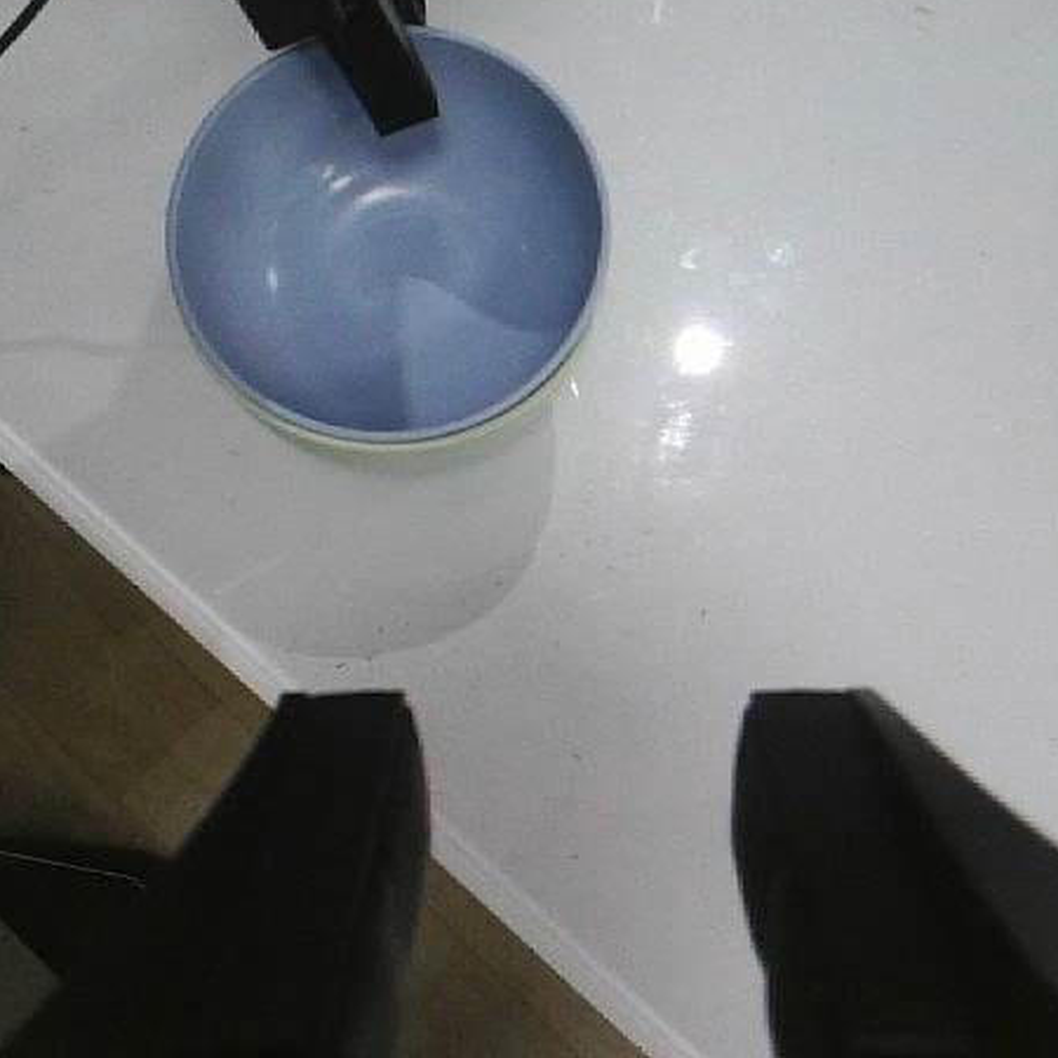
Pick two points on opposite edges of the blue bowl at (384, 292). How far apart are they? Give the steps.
Actual size: about 13.4 cm
Edges: (170, 268), (603, 212)
Apparent size = sqrt((603 - 170)^2 + (268 - 212)^2) = 437 px
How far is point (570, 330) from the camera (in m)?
0.371
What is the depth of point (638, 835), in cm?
35.5
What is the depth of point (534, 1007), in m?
1.007
